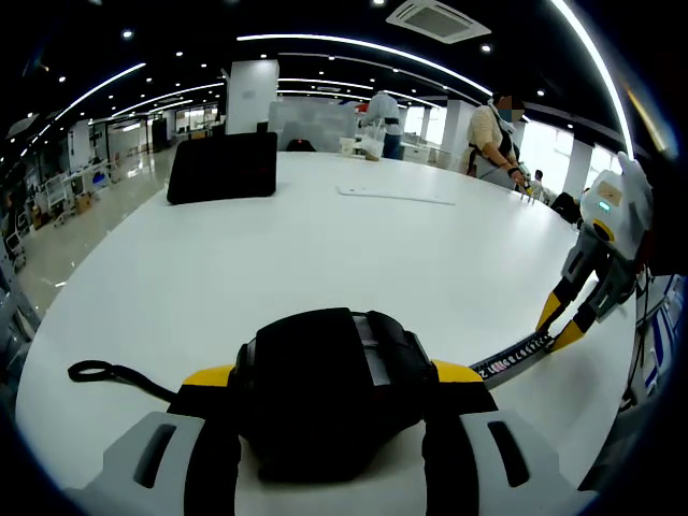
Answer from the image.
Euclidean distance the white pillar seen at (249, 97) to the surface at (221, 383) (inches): 228.5
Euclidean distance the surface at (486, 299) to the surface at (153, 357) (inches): 13.3
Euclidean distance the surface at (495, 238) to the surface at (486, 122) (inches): 52.5
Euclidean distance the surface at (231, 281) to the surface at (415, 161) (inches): 149.2
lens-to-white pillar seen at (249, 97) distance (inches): 155.0
